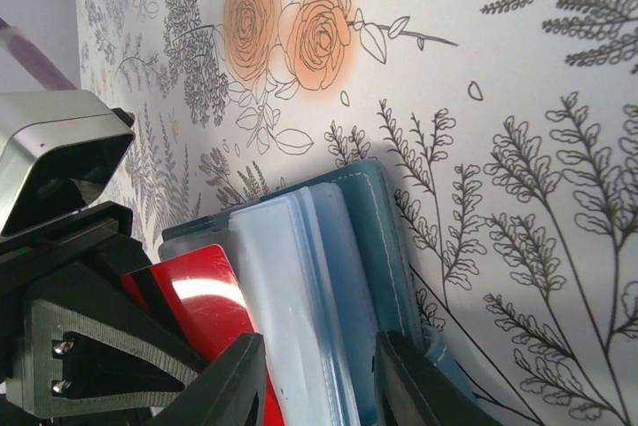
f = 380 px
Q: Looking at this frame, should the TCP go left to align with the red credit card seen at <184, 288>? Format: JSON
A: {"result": true}
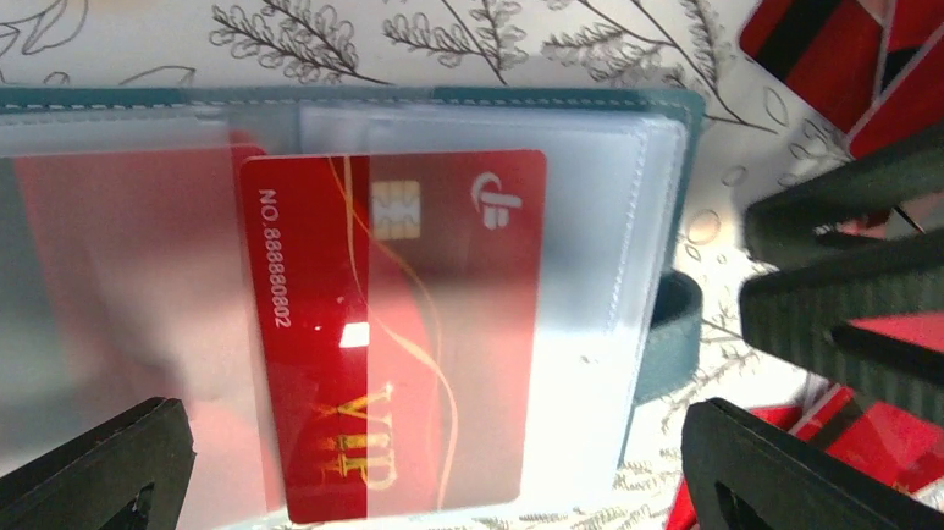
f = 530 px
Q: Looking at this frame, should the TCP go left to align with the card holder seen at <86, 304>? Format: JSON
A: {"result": true}
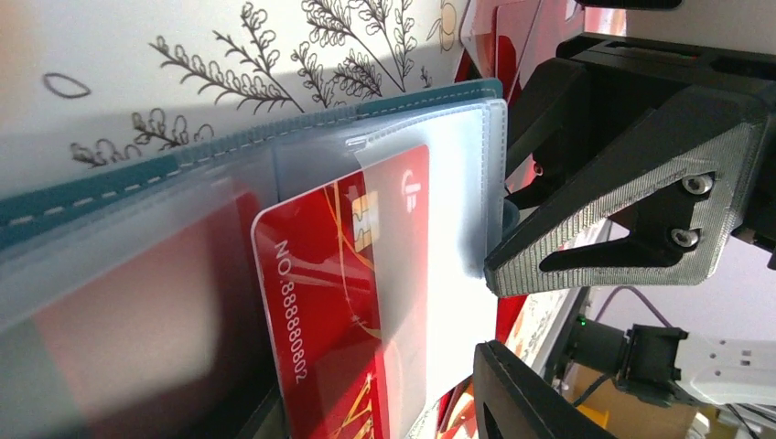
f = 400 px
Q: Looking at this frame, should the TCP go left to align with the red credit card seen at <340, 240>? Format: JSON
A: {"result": true}
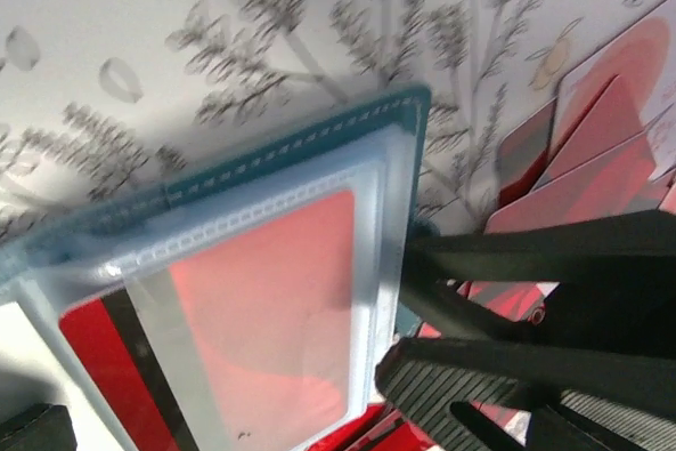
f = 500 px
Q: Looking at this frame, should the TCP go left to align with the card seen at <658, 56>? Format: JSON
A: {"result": false}
